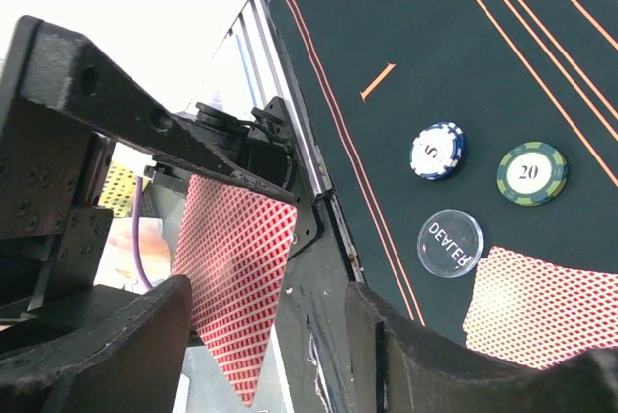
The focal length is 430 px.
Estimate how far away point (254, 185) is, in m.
0.182
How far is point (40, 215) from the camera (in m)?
0.139
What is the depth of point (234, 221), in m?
0.163
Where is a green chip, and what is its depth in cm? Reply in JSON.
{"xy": [533, 163], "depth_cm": 26.6}
